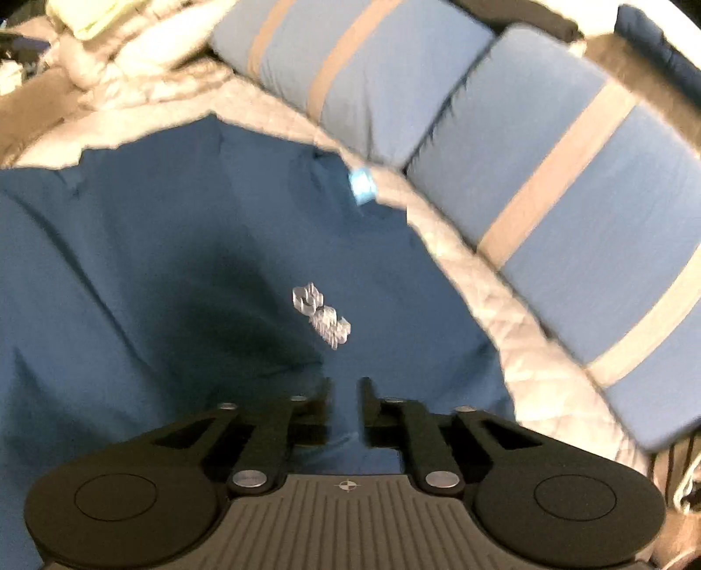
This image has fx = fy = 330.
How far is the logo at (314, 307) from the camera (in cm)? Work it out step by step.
True size ≈ 6.6 cm
Edges: (296, 288), (346, 342)
Size in pixels = √((346 − 296)² + (342 − 288)²) = 74 px
Depth = focal length × true size / size in pixels = 330 × 6.6 / 74 = 29.4 cm
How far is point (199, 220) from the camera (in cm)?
29.6
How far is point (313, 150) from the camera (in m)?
0.42
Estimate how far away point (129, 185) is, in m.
0.29
